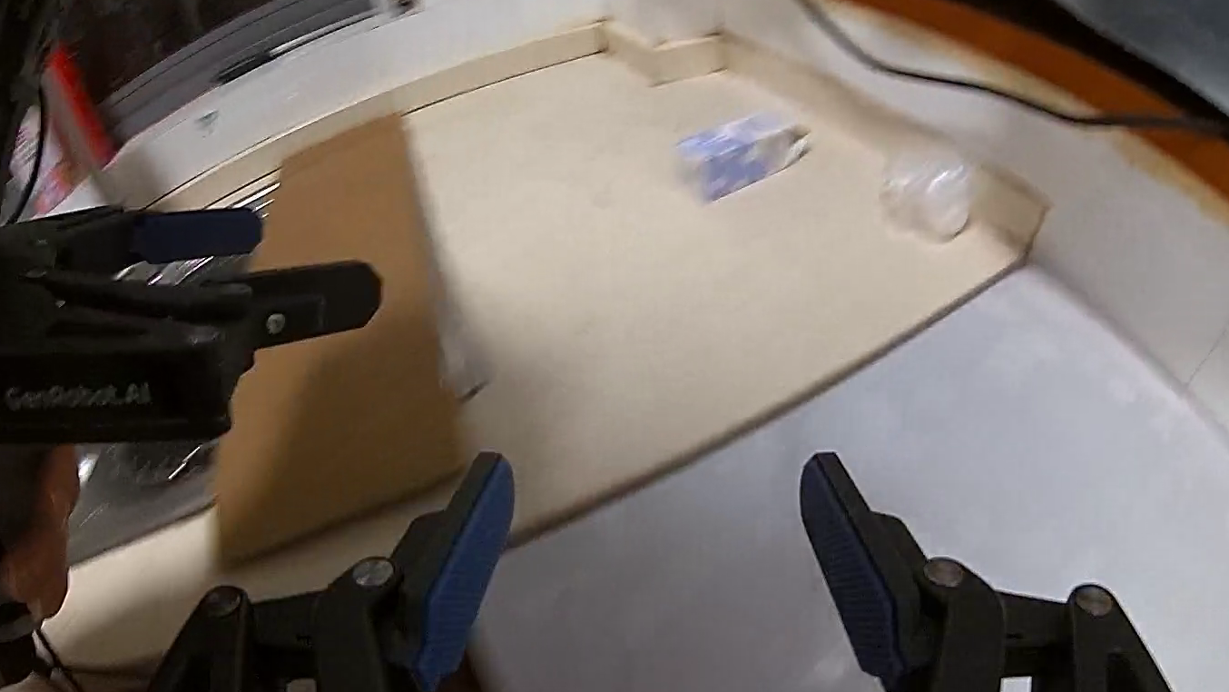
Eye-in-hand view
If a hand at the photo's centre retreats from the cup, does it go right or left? left
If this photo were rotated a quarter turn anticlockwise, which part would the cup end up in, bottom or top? top
